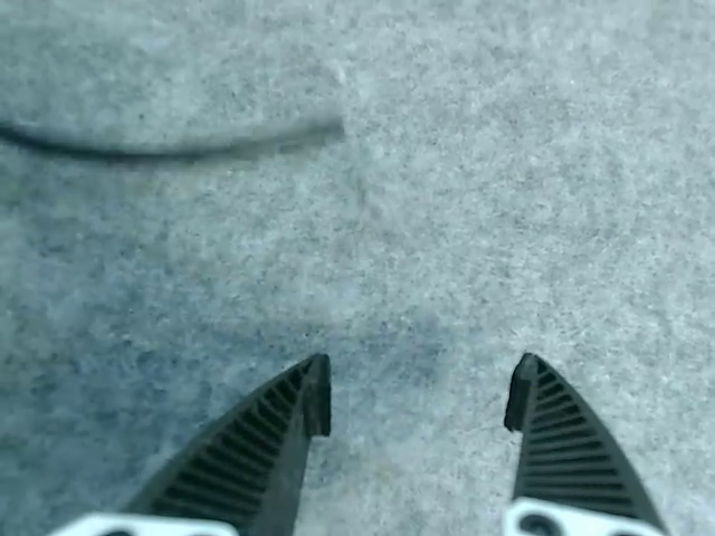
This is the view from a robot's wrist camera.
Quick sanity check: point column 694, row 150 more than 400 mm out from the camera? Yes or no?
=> No
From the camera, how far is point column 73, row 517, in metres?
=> 0.122 m
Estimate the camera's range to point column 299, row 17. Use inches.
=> 6.6 in
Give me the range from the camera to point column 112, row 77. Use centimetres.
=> 15.3 cm
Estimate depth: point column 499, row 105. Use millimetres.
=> 170 mm
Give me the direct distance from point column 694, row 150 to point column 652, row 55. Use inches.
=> 1.5 in
